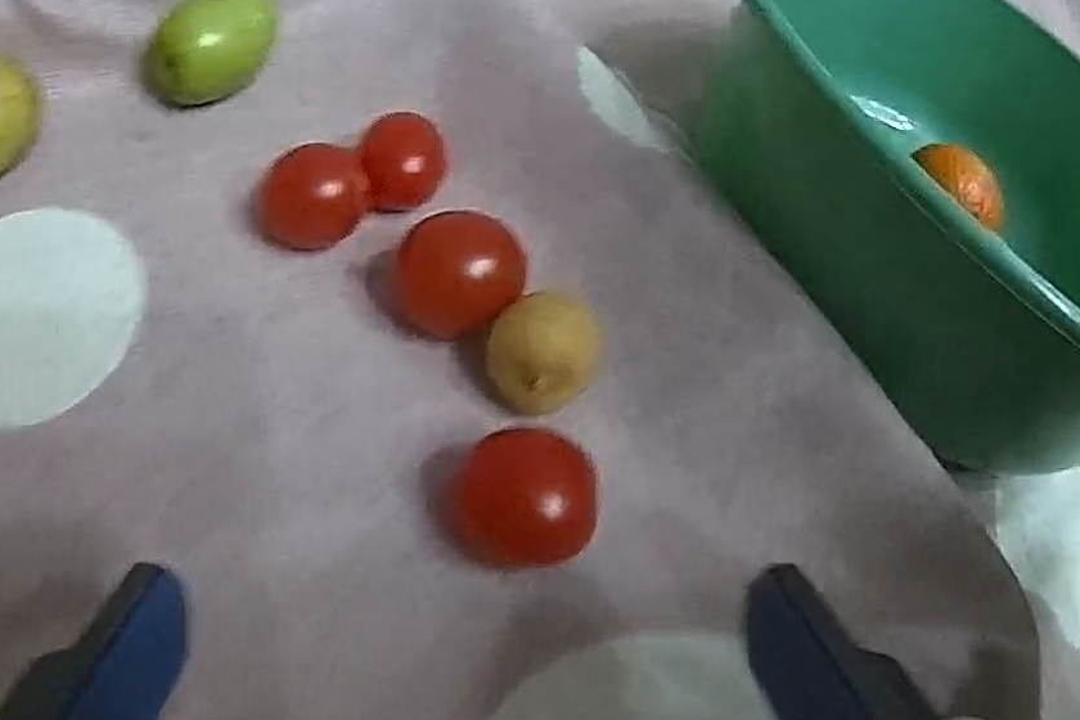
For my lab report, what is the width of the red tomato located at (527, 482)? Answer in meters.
The red tomato located at (527, 482): about 0.029m.
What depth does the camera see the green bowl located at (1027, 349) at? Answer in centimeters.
14.2cm, roughly.
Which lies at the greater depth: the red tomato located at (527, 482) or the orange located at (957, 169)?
It would be the orange.
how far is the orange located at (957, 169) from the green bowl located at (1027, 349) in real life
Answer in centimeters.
That's roughly 11.0cm.
